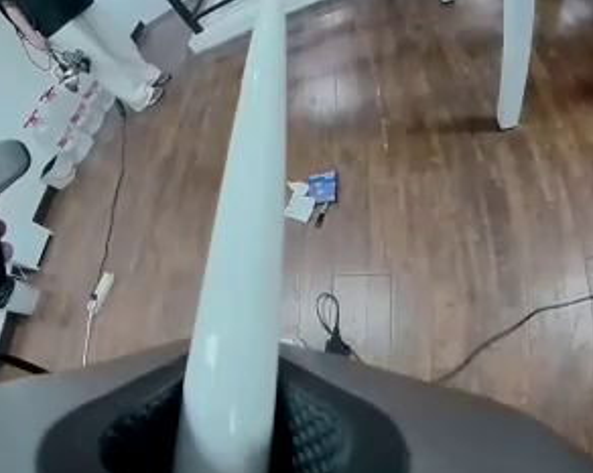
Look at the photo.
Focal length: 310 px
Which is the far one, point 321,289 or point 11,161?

Point 321,289 is further.

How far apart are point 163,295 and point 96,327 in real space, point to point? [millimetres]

Straight line: 447 mm.

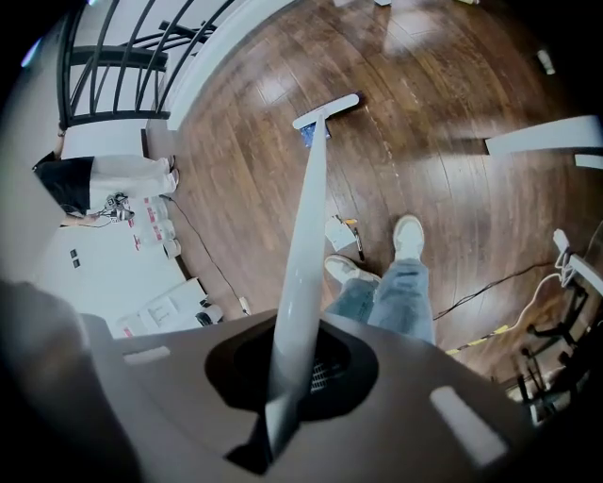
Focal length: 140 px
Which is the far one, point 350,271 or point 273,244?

Point 273,244 is further.

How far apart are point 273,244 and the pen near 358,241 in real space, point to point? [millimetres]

Straight line: 427 mm.

